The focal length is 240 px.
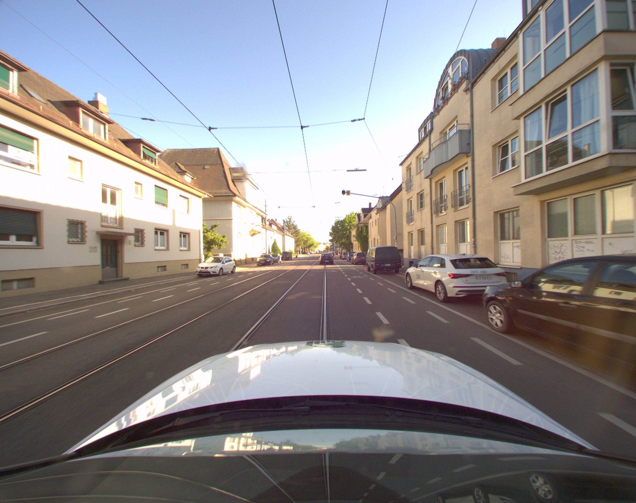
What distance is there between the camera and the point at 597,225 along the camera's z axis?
246 inches

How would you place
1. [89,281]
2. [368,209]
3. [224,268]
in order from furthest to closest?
[368,209]
[224,268]
[89,281]

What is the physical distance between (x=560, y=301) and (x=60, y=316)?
10718mm

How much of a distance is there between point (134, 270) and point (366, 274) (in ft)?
47.4

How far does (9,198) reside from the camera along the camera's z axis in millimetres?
8532

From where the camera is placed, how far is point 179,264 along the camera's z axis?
1846 cm

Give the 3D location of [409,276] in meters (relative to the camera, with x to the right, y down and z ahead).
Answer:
(3.54, 1.07, 9.66)

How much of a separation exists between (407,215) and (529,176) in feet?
41.2

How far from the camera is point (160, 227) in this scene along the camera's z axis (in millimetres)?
16386

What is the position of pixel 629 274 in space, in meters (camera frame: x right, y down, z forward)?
(3.48, 0.27, 2.70)

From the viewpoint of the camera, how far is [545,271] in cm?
364

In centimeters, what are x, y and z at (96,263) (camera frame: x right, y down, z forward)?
(-1115, 64, 1174)

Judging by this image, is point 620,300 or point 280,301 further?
point 280,301

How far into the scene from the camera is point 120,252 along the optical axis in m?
13.3

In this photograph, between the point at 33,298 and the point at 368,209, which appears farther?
the point at 368,209

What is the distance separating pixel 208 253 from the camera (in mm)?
25245

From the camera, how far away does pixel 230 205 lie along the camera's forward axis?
29.3m

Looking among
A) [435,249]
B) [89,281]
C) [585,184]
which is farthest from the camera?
[435,249]

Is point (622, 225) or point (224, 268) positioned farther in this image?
point (224, 268)

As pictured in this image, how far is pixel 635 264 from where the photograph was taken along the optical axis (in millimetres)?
2643

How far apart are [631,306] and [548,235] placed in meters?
6.58

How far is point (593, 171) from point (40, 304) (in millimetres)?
15967

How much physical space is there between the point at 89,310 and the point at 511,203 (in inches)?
565
